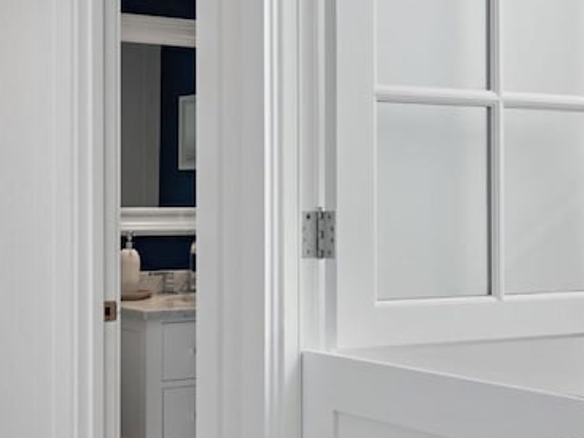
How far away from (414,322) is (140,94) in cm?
263

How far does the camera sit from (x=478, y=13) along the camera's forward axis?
2466mm

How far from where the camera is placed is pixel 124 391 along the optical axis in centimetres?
423

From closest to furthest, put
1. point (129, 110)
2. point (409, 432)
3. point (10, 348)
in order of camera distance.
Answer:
point (409, 432)
point (10, 348)
point (129, 110)

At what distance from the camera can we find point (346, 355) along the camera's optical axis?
91.3 inches

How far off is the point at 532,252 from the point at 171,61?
8.53ft

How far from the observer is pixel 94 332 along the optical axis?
10.5 feet

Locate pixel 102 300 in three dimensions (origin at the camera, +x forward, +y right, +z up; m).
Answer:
(3.21, -0.53, -0.23)

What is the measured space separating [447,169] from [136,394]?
2074mm

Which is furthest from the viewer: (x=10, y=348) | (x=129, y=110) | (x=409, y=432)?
(x=129, y=110)

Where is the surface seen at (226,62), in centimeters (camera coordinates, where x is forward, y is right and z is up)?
(247, -14, 33)

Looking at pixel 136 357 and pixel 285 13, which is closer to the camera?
pixel 285 13

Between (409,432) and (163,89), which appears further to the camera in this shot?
(163,89)

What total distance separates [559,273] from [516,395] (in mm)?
683

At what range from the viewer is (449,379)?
205 cm

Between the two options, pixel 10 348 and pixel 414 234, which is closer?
pixel 414 234

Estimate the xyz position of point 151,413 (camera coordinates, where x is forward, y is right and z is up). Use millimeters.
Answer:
(4115, -498, -691)

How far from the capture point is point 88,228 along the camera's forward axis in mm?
3182

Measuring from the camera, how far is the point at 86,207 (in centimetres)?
318

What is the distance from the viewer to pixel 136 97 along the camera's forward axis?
4.77 metres

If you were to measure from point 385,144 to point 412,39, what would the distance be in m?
0.23

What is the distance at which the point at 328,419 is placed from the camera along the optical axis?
2.33 meters

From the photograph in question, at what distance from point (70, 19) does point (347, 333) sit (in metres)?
1.36
